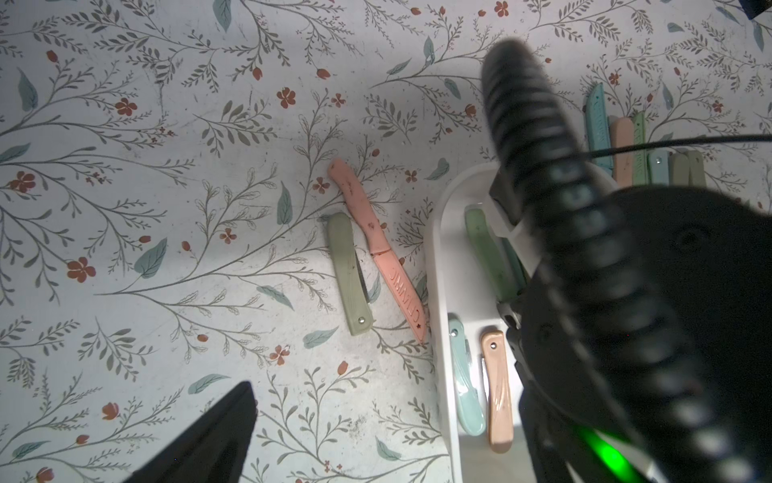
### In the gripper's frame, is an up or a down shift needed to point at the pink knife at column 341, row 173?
You'd move up.

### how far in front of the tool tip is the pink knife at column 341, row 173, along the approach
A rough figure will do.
I'd say 0.17 m.

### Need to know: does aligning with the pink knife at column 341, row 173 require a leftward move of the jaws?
yes

